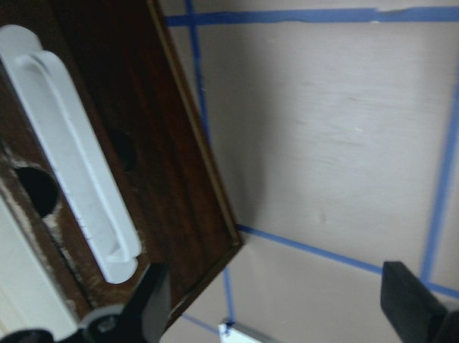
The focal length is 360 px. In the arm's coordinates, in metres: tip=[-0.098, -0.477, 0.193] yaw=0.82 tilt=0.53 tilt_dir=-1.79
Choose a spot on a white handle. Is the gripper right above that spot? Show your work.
White handle: pixel (44, 87)
Spot straight below the gripper: (362, 138)
Gap right in the image ≈ -0.183 m
Gap up in the image ≈ 0.059 m
Image right, in the arm's axes = (cos(yaw), sin(yaw)) = (cos(0.82), sin(0.82)) = (0.682, 0.731)
Image up, in the arm's axes = (-sin(yaw), cos(yaw)) = (-0.731, 0.682)
Move = gap right · image right + gap up · image up = -0.183 · (0.682, 0.731) + 0.059 · (-0.731, 0.682) = (-0.168, -0.094) m
New position = tip + move = (-0.098, -0.477) + (-0.168, -0.094) = (-0.266, -0.571) m
Length of the move = √((-0.168)² + (-0.094)²) = 0.193 m
Lined up (within 0.02 m)? 0.193 ≥ 0.02, so no
